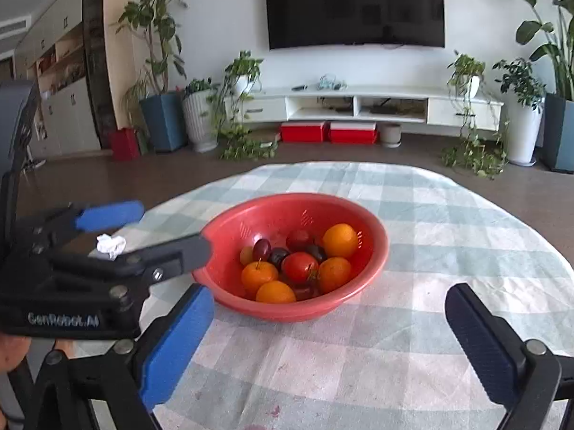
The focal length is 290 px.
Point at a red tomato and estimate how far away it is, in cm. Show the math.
Location: (299, 265)
Endpoints: (288, 278), (311, 255)
Apparent size = sqrt((311 - 288)^2 + (278 - 255)^2) = 33 px
Actual size ≈ 3.2 cm
Distance from the camera = focal length * actual size / apparent size = 290 * 3.2 / 33 = 28.1 cm
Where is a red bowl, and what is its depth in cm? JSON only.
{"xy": [270, 218], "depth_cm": 35.8}
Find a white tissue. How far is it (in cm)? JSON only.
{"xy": [113, 246], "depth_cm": 33.4}
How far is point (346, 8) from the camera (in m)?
1.787
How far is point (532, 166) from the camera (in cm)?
175.3
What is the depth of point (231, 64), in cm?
198.3
